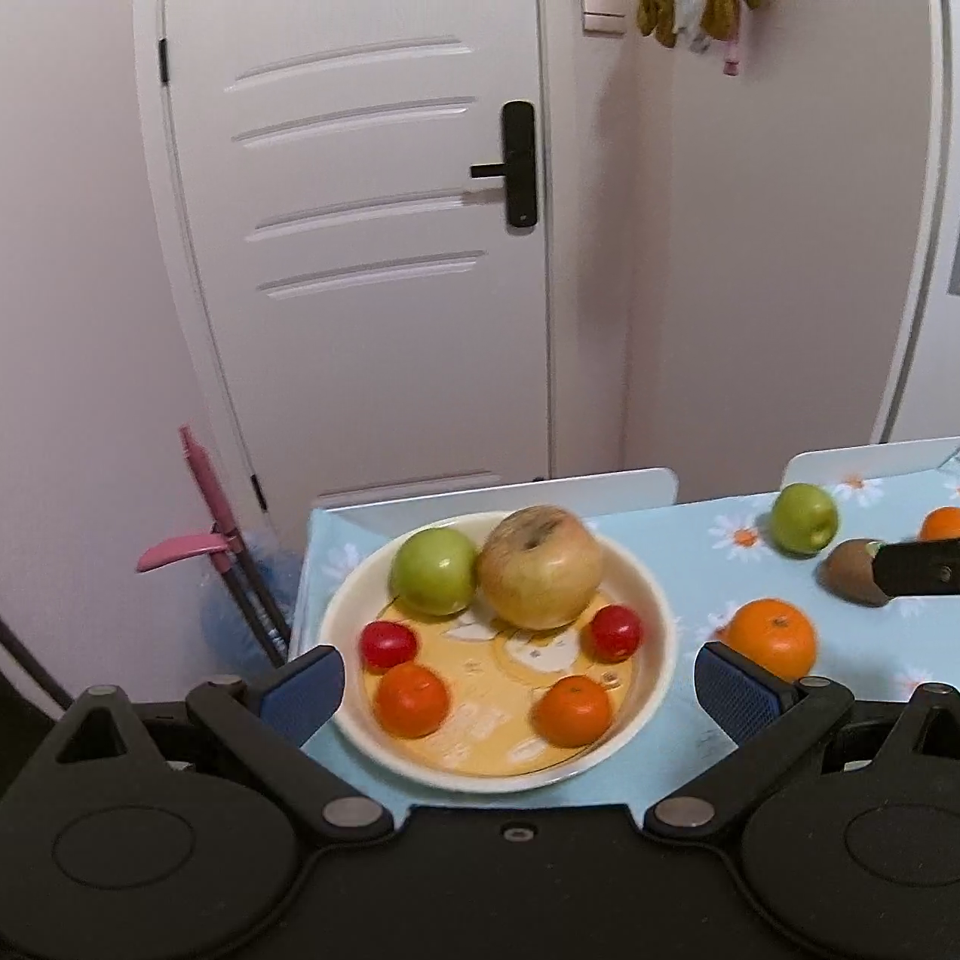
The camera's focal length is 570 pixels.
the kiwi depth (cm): 34
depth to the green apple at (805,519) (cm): 37
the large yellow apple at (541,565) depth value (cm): 30
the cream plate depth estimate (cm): 33
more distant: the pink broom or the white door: white door
